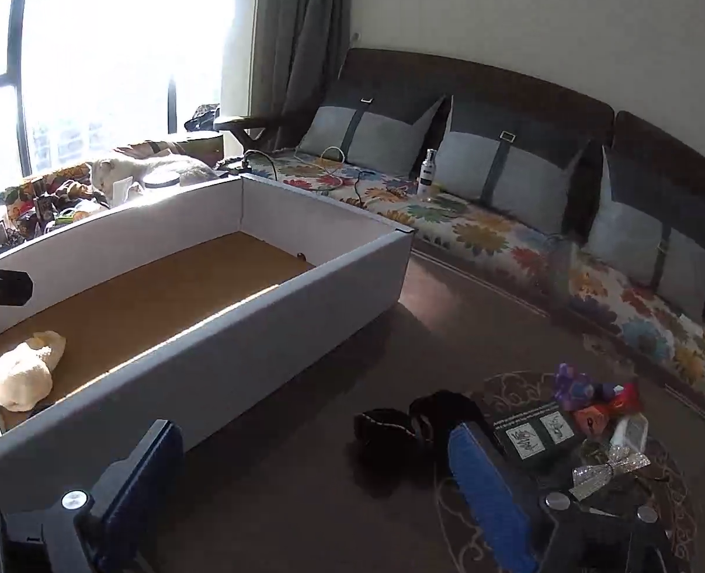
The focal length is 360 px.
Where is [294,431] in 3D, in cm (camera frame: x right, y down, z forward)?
(-4.7, 12.0, 27.8)

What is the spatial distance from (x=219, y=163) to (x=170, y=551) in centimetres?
139.2

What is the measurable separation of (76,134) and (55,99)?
40.4cm

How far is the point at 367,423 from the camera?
25.7 cm

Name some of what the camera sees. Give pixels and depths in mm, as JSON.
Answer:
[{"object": "counter", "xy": [306, 566], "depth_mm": 181}]

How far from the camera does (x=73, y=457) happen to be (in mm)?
146

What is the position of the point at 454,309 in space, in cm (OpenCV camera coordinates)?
(14.0, 3.0, 48.0)

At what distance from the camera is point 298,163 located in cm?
141.1

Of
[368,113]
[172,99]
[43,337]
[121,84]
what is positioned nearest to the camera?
[43,337]

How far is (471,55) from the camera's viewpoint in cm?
132.9

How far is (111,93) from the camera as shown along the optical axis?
7.375 feet

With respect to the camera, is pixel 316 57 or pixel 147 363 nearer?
pixel 147 363

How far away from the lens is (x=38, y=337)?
0.876ft

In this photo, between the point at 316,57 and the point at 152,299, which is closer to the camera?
the point at 152,299

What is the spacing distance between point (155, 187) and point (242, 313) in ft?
2.071

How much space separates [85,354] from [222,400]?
7.41 inches

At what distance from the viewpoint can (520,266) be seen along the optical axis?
33.29 inches

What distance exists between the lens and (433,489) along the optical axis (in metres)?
0.246
